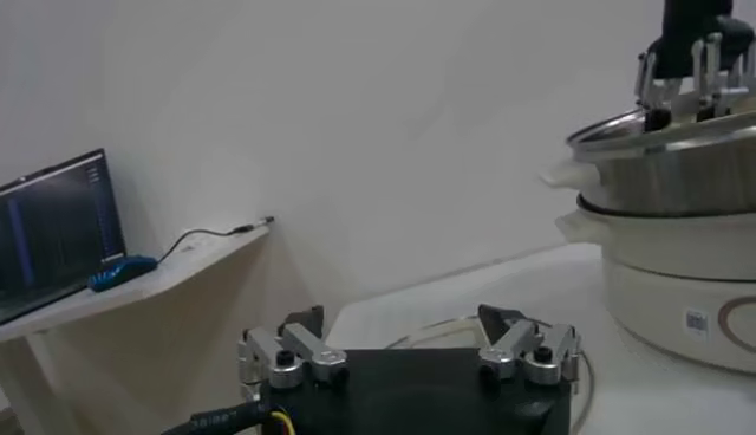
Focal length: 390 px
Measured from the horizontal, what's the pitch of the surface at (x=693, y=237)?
86 deg
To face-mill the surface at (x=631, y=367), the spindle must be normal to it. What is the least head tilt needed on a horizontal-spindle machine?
90 deg
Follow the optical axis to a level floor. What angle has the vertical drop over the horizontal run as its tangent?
9 deg
